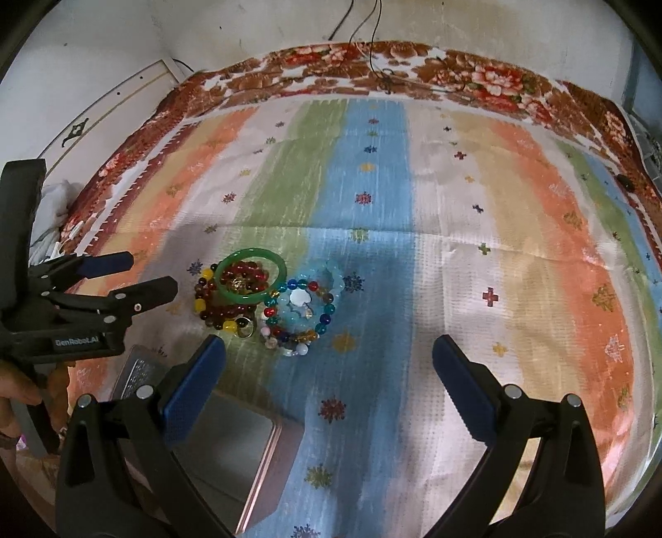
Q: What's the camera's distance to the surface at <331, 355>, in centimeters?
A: I'd estimate 20.8 cm.
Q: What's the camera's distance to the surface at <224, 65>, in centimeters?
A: I'd estimate 79.1 cm.
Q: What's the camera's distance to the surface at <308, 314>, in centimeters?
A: I'd estimate 23.0 cm.
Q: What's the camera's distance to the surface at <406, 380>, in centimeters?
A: I'd estimate 18.5 cm.
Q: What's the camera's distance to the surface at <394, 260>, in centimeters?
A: I'd estimate 25.1 cm.
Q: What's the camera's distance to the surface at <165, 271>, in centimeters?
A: I'd estimate 28.0 cm.
